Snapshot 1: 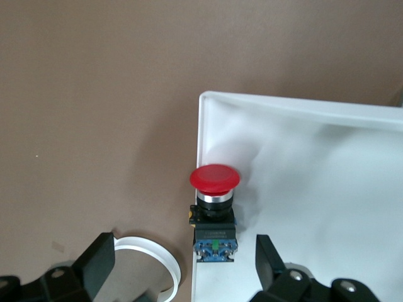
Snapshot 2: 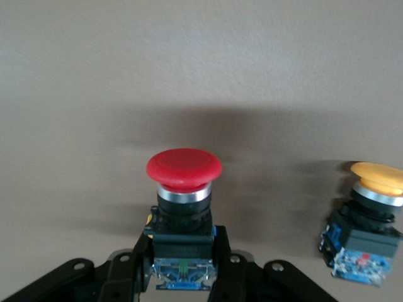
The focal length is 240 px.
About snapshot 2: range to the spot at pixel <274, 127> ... 0.176 meters
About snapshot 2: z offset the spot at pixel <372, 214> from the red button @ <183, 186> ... 0.038 meters
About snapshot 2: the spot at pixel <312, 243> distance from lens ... 0.194 meters
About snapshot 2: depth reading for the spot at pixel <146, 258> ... 0.129 meters
